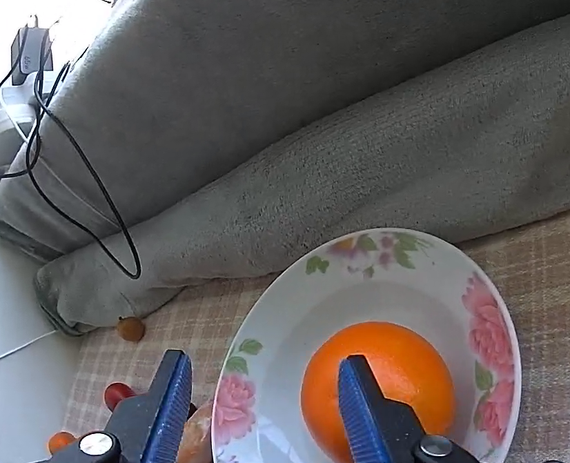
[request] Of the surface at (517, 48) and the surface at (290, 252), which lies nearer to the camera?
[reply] Should be the surface at (517, 48).
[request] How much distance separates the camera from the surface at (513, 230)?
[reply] About 0.207 meters from the camera.
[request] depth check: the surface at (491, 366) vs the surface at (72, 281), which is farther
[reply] That would be the surface at (72, 281).
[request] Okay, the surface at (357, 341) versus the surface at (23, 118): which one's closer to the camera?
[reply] The surface at (357, 341) is closer to the camera.
